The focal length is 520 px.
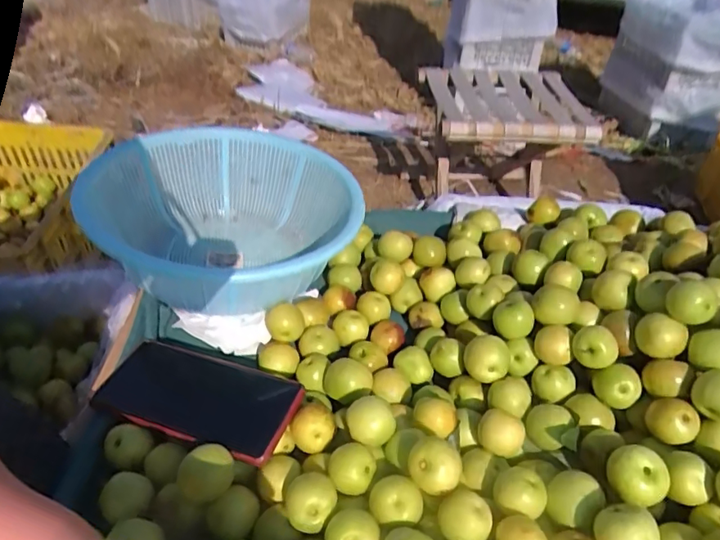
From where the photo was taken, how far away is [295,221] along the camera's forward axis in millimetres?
617

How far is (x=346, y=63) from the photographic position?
218.8 centimetres

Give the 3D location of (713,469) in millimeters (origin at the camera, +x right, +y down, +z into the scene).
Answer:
(251, 141, 367)

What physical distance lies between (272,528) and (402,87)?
74.79 inches

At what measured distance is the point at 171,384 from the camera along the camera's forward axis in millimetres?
534

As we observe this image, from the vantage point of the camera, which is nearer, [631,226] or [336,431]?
[336,431]

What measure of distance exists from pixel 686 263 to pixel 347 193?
33.0 centimetres

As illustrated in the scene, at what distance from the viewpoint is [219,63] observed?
2.244m

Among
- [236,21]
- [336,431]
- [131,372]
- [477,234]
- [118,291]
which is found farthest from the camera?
[236,21]

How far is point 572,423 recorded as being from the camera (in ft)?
1.308

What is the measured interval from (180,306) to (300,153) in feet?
0.736

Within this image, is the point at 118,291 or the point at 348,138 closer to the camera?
the point at 118,291

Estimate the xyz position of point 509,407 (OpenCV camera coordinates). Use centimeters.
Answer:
(12.2, 11.2, 42.5)

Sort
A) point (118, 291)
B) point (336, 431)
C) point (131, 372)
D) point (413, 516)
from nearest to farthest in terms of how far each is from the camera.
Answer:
point (413, 516), point (336, 431), point (131, 372), point (118, 291)

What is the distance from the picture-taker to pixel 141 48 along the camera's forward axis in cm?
224.2

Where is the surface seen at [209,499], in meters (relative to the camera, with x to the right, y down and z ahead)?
(-0.104, 0.158, 0.358)

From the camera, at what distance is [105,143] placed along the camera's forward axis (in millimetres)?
944

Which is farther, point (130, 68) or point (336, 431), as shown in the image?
point (130, 68)

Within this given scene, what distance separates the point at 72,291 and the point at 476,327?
56.3cm

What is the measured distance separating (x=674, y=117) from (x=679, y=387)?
1.933m

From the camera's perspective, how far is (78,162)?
970 millimetres

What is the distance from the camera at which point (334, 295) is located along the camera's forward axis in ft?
1.770

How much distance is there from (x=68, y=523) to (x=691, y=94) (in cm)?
217.5
